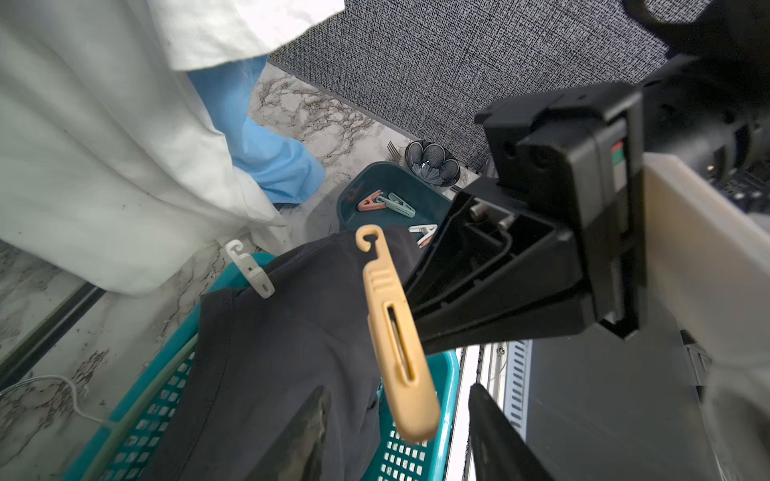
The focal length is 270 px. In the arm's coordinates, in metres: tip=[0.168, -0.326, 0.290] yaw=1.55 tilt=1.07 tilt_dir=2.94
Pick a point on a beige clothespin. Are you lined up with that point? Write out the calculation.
Beige clothespin: at (393, 333)
Where the gripper would land if it went straight down: (393, 397)
Error right in the image ≈ -0.006 m
Error up in the image ≈ 0.016 m
Image right, in the arm's axes = (cos(yaw), sin(yaw)) = (cos(1.55), sin(1.55)) = (0.021, 1.000)
Image up, in the arm's axes = (-sin(yaw), cos(yaw)) = (-1.000, 0.021)
Move = error right · image right + error up · image up = -0.006 · (0.021, 1.000) + 0.016 · (-1.000, 0.021) = (-0.016, -0.006) m
Target = tip + move = (0.168, -0.326) + (-0.016, -0.006) = (0.152, -0.332) m
Distance to move = √((-0.016)² + (-0.006)²) = 0.017 m
Lined up (within 0.02 m)? 0.017 < 0.02, so yes
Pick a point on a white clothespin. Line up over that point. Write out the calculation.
White clothespin: at (250, 269)
Where the gripper would land if it went straight down: (393, 397)
Error right in the image ≈ -0.090 m
Error up in the image ≈ 0.104 m
Image right, in the arm's axes = (cos(yaw), sin(yaw)) = (cos(1.55), sin(1.55)) = (0.021, 1.000)
Image up, in the arm's axes = (-sin(yaw), cos(yaw)) = (-1.000, 0.021)
Move = error right · image right + error up · image up = -0.090 · (0.021, 1.000) + 0.104 · (-1.000, 0.021) = (-0.106, -0.088) m
Target = tip + move = (0.168, -0.326) + (-0.106, -0.088) = (0.062, -0.414) m
Distance to move = √((-0.106)² + (-0.088)²) = 0.138 m
Lined up before the move (within 0.02 m)? 0.138 ≥ 0.02, so no
